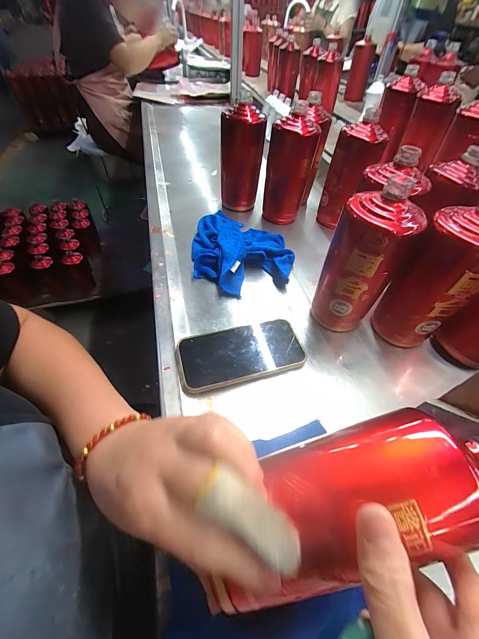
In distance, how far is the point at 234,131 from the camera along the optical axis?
0.503 meters

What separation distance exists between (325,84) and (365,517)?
1.229 meters

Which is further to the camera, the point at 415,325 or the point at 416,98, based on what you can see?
the point at 416,98

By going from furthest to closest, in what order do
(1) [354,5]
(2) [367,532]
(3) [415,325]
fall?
1. (1) [354,5]
2. (3) [415,325]
3. (2) [367,532]

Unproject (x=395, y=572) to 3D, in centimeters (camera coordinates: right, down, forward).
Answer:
(6.8, 11.0, 11.8)

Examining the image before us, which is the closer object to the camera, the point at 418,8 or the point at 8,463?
the point at 8,463

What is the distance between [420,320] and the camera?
13.00 inches

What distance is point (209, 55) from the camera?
1.381m

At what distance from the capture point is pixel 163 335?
372 millimetres

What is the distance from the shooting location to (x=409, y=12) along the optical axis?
39.15 inches

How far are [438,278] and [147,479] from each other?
1.107 feet

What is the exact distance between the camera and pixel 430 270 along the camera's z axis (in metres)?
0.306

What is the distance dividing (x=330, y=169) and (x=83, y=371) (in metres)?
0.526

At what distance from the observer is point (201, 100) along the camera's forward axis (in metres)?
1.010

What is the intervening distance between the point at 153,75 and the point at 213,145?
402mm

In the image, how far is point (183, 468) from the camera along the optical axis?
156 mm

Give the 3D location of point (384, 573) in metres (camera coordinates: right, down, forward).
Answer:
(0.064, 0.111, 0.118)

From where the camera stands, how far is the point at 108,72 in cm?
101.3

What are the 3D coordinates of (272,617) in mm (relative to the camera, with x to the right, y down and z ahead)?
(22, 201, 183)

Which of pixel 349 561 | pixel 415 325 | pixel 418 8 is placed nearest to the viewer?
pixel 349 561

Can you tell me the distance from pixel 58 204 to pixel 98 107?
443 mm

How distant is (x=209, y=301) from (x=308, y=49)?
0.903 meters

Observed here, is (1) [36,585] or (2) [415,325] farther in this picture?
(2) [415,325]
